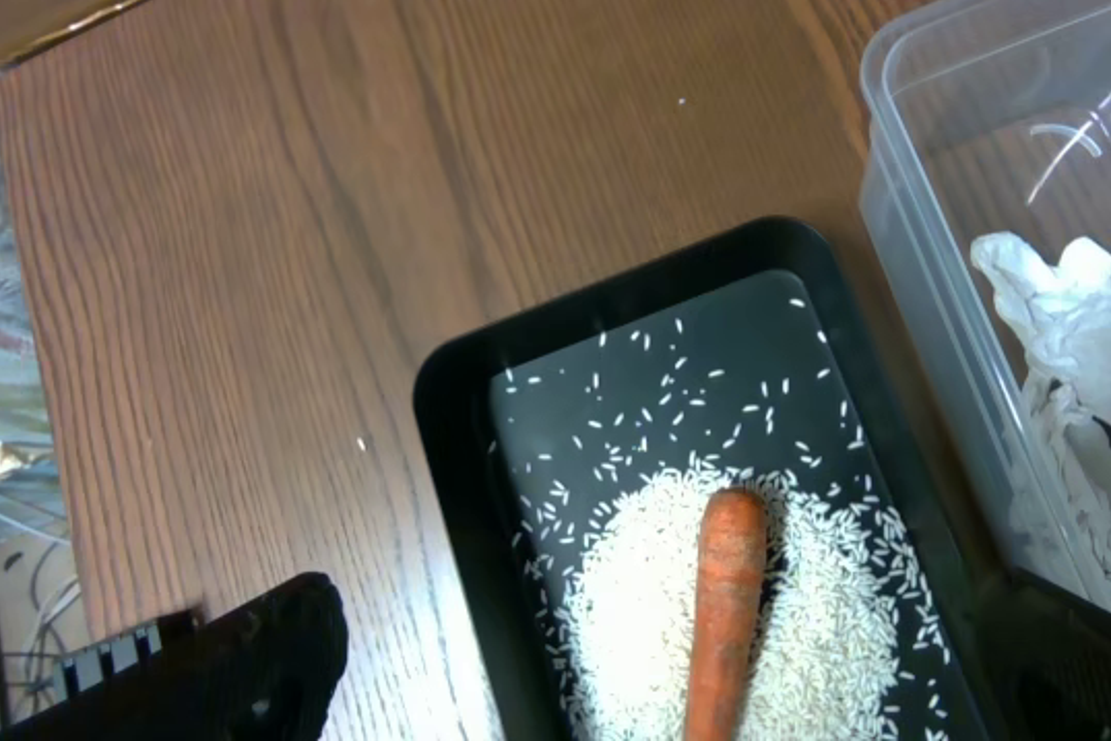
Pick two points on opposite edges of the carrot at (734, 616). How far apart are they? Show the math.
Actual size ≈ 2.4 cm
Endpoints: (696, 613), (756, 618)
Size in pixels = sqrt((756 - 696)^2 + (618 - 613)^2) = 60 px
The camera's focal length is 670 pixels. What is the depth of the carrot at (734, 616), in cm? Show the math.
Depth = focal length * actual size / size in pixels = 670 * 2.4 / 60 = 26.8 cm
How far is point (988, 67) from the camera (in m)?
0.248
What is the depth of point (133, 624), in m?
0.337
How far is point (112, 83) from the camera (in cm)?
39.1
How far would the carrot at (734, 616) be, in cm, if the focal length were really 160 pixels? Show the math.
Depth = focal length * actual size / size in pixels = 160 * 2.4 / 60 = 6.4 cm
